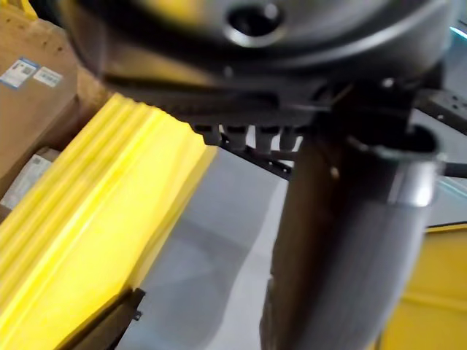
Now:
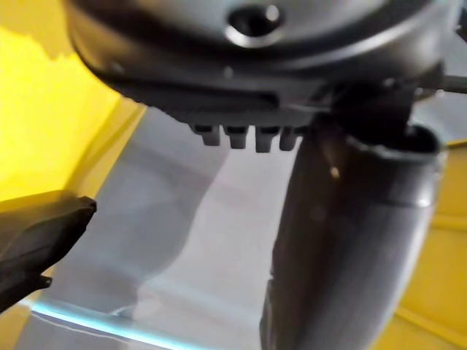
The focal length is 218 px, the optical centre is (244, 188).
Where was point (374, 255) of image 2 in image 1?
on the gripper
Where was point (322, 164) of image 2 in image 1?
on the gripper
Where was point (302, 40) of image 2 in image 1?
on the gripper
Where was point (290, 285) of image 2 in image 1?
on the gripper
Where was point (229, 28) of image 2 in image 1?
moved
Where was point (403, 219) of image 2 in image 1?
on the gripper
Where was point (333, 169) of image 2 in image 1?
on the gripper
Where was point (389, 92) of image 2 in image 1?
on the gripper
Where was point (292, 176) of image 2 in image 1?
on the gripper
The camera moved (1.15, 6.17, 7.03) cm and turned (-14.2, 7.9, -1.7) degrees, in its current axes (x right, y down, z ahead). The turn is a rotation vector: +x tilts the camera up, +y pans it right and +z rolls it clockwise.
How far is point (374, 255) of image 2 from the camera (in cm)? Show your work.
Match in image 1: it moves with the camera, so can't triangulate
Depth: about 4.7 cm
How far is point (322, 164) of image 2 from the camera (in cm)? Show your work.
Match in image 1: it moves with the camera, so can't triangulate
Depth: about 5.0 cm
